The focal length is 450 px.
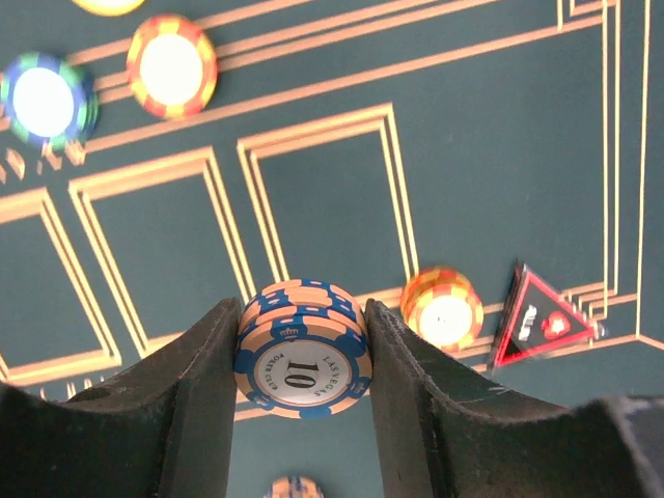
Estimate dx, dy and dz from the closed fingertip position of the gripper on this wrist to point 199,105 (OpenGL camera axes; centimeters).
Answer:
(-5.1, 9.4, -5.6)

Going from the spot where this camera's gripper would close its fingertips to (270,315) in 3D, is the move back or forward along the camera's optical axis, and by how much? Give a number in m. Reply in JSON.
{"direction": "back", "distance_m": 0.025}

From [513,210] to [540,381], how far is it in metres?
0.115

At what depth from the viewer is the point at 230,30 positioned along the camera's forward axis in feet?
0.673

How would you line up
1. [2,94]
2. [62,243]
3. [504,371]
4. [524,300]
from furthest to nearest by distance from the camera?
[504,371], [524,300], [62,243], [2,94]

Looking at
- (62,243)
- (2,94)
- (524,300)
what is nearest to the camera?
(2,94)

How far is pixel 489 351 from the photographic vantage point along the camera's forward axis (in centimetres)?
27.4

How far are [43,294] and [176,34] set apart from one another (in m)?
0.162

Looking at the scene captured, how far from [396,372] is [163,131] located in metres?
0.176

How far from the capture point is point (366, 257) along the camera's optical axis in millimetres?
248

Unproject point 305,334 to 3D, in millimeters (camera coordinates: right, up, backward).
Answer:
(-7, -23, -120)

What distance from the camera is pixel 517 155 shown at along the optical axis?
0.762 ft

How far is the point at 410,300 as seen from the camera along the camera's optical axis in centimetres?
24.7

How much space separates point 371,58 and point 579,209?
0.135 m

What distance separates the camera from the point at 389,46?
8.32 inches

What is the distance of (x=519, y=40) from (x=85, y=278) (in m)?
0.253

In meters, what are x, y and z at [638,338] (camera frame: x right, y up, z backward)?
(0.183, -0.054, -0.276)

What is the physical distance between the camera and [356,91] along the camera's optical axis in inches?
8.56

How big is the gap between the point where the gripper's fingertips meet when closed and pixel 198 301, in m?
0.124

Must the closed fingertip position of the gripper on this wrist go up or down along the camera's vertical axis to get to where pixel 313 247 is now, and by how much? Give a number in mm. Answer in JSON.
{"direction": "up", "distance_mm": 29}

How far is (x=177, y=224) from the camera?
0.773 ft

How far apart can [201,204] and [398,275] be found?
0.113 metres

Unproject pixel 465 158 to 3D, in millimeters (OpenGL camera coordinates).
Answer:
(67, 46, -232)

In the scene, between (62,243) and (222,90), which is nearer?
(222,90)

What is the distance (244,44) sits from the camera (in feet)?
0.680

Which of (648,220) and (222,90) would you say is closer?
(222,90)

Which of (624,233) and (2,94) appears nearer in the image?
(2,94)
